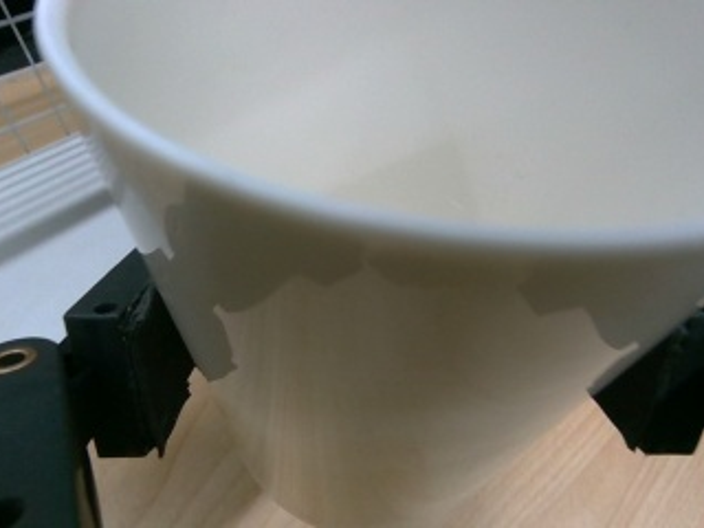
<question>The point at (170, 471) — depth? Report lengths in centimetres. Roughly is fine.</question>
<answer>~18 centimetres.</answer>
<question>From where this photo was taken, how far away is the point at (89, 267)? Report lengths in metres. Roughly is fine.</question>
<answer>~0.23 metres.</answer>
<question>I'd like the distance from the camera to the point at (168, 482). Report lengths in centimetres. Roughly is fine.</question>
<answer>~18 centimetres.</answer>
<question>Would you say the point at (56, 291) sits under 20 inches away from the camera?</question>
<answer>Yes.</answer>
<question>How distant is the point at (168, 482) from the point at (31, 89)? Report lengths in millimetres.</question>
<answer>~329 millimetres.</answer>
